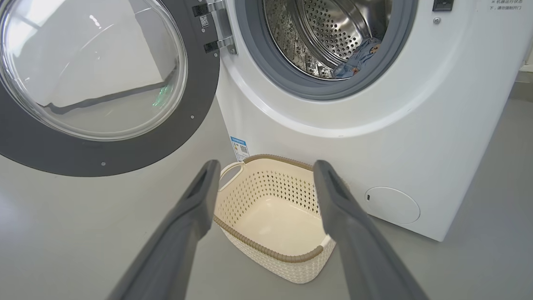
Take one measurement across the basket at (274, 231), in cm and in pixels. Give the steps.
Physical size: about 28.1 cm
Endpoints: (251, 156), (290, 281)
Apparent size = sqrt((290 - 251)^2 + (281 - 156)^2) = 131 px
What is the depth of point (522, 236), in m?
0.447
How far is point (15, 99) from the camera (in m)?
0.341
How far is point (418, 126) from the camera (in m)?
0.362
